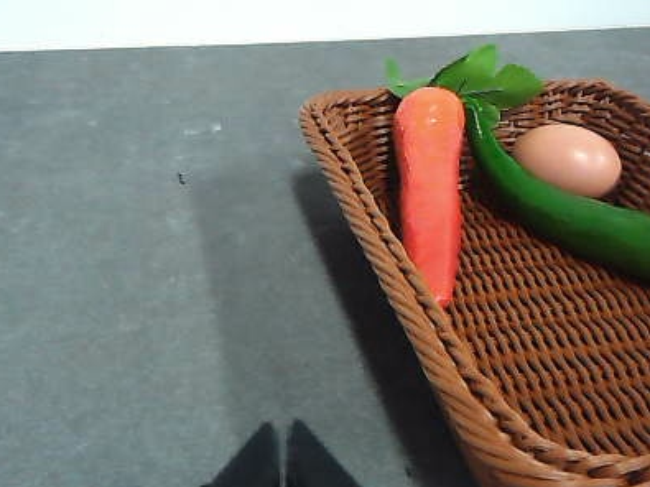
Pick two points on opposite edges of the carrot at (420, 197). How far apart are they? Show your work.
Physical size ~ 2.9 cm
Endpoints: (399, 197), (459, 197)
Size in pixels = 459 - 399 = 60 px
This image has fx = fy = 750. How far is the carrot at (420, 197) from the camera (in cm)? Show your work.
Depth = focal length * physical size / size in pixels = 750 * 2.9 / 60 = 36.2 cm
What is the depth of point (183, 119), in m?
0.562
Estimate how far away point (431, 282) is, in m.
0.328
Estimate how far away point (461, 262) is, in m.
0.375
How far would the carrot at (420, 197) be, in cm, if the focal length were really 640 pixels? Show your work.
Depth = focal length * physical size / size in pixels = 640 * 2.9 / 60 = 30.9 cm
